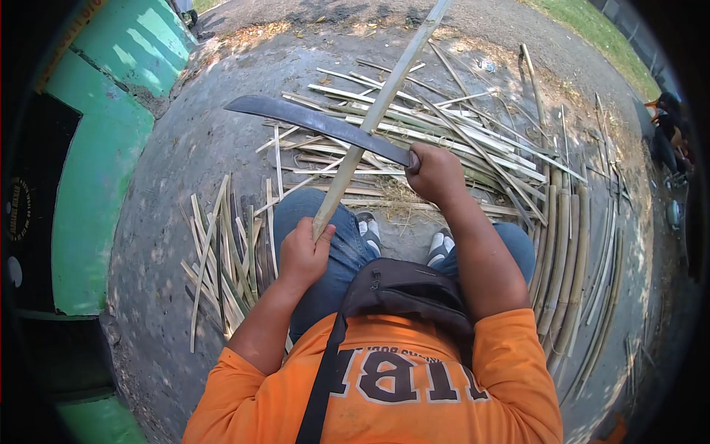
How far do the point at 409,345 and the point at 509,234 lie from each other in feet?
0.880

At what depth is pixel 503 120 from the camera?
0.828 metres

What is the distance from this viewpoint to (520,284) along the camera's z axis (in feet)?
0.899

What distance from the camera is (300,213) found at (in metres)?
0.411

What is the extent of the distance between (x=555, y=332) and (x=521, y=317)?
0.728 meters

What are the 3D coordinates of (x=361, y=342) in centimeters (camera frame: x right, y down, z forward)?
(0.7, 16.7, 29.9)

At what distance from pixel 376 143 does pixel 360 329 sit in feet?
0.936

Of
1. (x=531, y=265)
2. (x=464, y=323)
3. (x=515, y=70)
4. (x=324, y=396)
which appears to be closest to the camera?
(x=324, y=396)

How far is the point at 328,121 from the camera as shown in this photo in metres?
0.295

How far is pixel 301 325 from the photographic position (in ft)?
1.353

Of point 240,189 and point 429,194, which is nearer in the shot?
point 429,194

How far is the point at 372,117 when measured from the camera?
0.322 m

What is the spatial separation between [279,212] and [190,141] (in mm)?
1009

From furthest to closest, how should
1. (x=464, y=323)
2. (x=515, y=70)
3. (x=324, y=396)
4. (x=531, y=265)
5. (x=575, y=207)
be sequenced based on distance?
(x=515, y=70) → (x=575, y=207) → (x=531, y=265) → (x=464, y=323) → (x=324, y=396)

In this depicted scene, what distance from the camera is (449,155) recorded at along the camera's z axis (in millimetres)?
339

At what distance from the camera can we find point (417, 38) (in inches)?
11.20

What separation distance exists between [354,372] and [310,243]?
0.206m

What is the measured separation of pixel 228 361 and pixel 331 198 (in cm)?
31.4

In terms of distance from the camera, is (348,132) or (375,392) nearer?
(375,392)

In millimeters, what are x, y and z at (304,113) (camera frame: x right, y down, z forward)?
(-71, -154, 278)

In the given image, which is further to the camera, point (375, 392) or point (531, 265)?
point (531, 265)

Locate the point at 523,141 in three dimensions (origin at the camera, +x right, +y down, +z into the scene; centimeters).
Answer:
(77.1, -39.4, 78.9)

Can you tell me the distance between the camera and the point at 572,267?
1.992 feet
